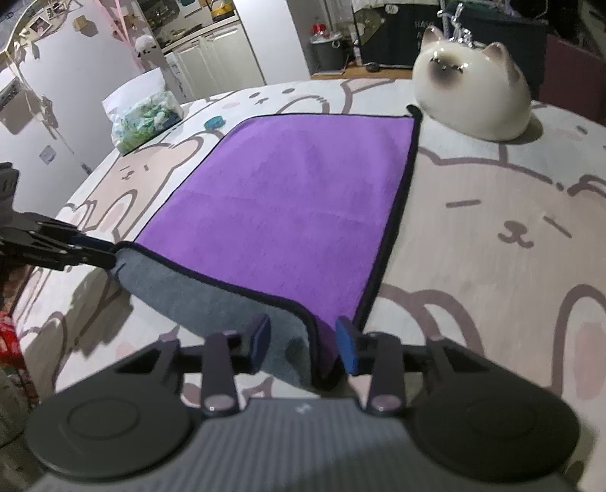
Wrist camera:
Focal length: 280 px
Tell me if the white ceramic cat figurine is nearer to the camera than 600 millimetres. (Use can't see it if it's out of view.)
Yes
